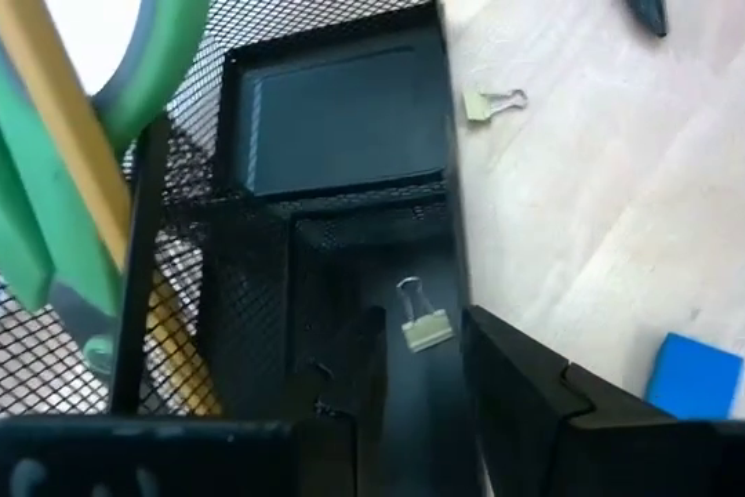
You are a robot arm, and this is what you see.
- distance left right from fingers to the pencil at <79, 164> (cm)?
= 5.9 left
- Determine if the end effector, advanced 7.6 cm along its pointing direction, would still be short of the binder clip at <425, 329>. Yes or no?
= No
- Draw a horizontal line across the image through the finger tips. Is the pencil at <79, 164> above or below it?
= Above
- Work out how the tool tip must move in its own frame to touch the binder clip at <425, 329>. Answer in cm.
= 0.8 right, 2.2 down and 4.0 forward
